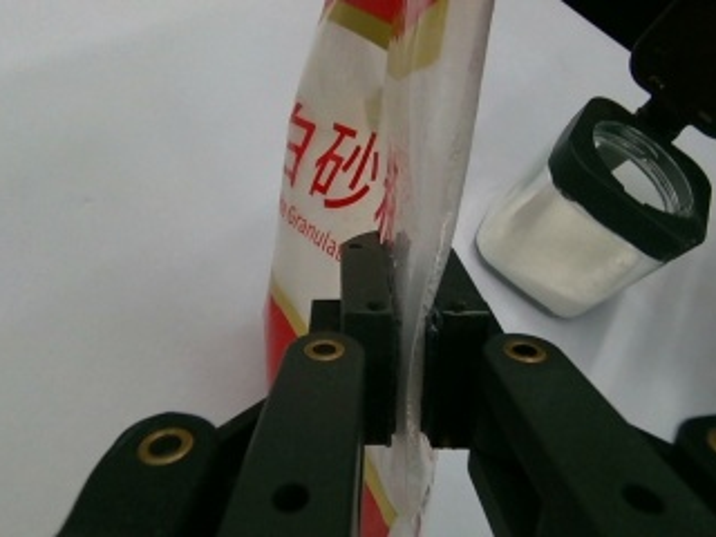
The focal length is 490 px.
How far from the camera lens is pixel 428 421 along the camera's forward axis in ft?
0.278

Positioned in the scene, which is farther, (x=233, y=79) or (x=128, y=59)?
(x=233, y=79)

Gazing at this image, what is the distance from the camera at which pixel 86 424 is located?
16.2cm

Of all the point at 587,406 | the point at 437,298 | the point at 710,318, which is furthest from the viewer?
the point at 710,318

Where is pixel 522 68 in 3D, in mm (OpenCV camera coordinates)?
(136, -166, 405)

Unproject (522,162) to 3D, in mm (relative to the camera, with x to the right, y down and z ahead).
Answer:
(113, -73, 338)

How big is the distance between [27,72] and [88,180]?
7.1 cm

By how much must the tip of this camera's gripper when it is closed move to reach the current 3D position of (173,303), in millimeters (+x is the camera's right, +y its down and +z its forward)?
(-82, 12, 84)

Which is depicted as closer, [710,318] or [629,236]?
[629,236]

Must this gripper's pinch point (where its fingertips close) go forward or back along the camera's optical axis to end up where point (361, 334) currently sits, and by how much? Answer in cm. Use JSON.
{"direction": "back", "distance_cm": 3.0}

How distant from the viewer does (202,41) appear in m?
0.282

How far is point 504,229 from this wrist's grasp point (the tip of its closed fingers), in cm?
16.1

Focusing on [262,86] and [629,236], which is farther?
[262,86]

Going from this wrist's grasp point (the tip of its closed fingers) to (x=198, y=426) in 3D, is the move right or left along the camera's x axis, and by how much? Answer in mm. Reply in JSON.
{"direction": "left", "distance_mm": 27}

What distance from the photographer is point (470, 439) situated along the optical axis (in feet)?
0.272

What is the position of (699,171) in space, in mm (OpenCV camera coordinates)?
(169, -48, 243)

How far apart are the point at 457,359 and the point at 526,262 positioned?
18.5 cm

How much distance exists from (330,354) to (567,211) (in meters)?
0.183

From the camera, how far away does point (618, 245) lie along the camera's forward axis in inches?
8.68

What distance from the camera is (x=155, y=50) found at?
26.6 cm

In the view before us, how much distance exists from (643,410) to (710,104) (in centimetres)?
16.0

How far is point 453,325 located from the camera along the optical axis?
8.0 cm

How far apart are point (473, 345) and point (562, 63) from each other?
0.435 metres

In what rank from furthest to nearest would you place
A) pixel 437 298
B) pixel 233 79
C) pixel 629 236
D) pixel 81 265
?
pixel 233 79 > pixel 629 236 > pixel 81 265 > pixel 437 298

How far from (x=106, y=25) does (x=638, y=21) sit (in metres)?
0.575

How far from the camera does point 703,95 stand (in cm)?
23.9

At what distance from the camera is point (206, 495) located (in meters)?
0.055
